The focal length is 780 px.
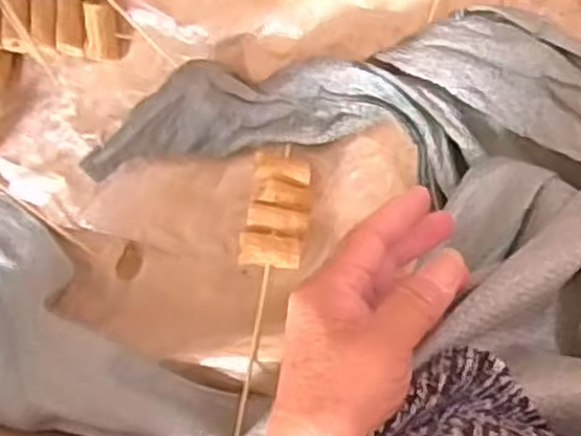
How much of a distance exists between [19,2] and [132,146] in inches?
5.07

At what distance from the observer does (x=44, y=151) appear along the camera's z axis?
2.108ft

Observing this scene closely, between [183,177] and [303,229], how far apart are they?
0.375ft

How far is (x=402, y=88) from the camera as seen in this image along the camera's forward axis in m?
0.52

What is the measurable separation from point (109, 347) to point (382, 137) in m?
0.23

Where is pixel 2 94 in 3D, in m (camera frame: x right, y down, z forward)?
(-0.196, -0.086, 0.651)

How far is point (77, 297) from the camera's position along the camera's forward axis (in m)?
0.63

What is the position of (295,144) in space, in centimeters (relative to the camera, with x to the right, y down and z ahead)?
(0.8, -5.0, 56.8)

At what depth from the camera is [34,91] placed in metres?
0.65

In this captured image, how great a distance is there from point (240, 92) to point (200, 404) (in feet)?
0.69

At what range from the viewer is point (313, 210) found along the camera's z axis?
1.809ft

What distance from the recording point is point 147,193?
2.044 ft

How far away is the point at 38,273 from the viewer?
0.64m

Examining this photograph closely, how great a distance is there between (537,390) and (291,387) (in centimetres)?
12.8

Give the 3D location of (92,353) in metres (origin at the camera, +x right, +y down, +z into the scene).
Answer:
(-0.111, 0.083, 0.509)

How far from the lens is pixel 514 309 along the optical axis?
0.39 meters

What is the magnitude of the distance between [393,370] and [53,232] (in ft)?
1.28

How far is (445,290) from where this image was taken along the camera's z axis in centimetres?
34.1
